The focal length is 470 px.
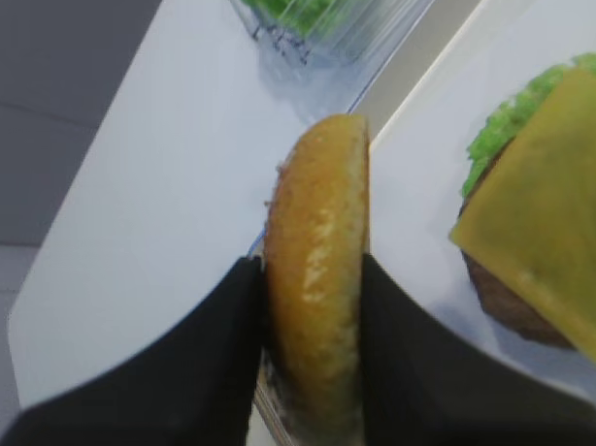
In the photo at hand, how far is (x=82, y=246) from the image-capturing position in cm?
57.1

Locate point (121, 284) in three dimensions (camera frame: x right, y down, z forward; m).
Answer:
(-0.182, 0.063, 0.500)

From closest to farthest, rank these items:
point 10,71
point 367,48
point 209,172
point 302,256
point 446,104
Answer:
point 302,256, point 446,104, point 367,48, point 209,172, point 10,71

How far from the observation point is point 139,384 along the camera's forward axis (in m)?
0.07

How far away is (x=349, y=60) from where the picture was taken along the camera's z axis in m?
0.31

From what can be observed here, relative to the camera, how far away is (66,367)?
1.878 ft

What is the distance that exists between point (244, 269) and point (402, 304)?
0.121 ft

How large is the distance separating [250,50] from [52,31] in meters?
0.51

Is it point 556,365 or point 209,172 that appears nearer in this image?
point 556,365

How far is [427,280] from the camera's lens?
26.3cm

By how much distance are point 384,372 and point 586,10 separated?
0.728 ft

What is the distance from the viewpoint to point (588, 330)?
16.5cm

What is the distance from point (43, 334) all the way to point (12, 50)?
0.44 meters

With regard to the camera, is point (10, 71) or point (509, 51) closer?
point (509, 51)

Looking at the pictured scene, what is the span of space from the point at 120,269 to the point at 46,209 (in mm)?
621

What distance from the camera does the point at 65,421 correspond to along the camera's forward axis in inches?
2.12

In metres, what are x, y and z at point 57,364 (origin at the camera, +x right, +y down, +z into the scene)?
(-0.290, 0.170, 0.591)

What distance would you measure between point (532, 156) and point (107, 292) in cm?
45.7

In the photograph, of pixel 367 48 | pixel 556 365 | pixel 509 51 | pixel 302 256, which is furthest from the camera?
pixel 367 48

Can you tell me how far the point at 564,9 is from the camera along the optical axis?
0.737 feet

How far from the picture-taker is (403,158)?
0.915 feet

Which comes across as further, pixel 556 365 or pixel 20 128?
pixel 20 128

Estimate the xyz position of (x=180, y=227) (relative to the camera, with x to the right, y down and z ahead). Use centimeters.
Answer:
(-10.7, 0.4, 43.4)
